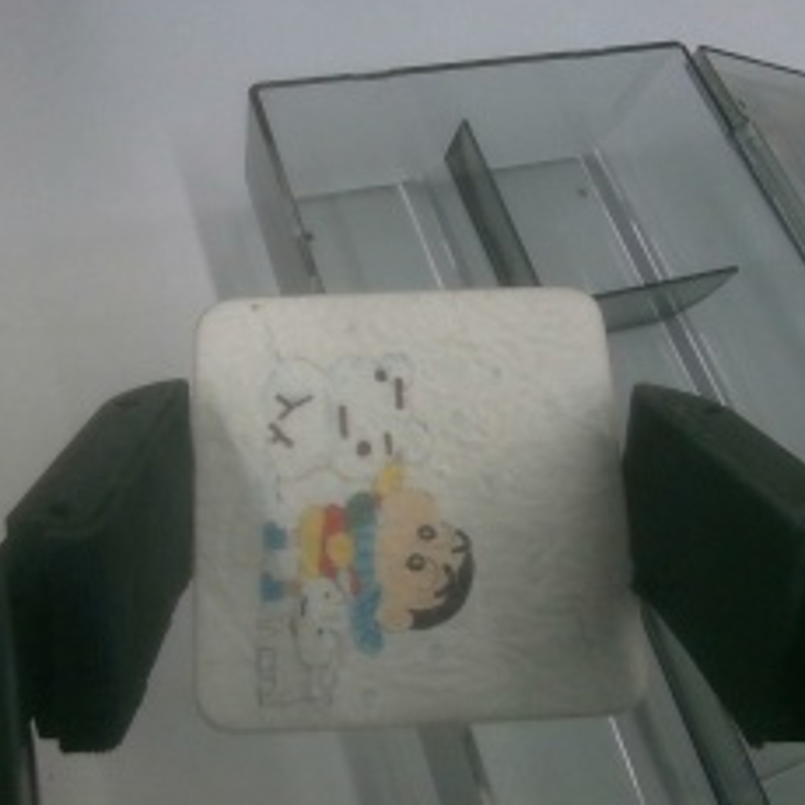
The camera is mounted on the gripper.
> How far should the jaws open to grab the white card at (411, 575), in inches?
approximately 2.0 inches
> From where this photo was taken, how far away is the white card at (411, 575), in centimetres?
approximately 8.8 centimetres
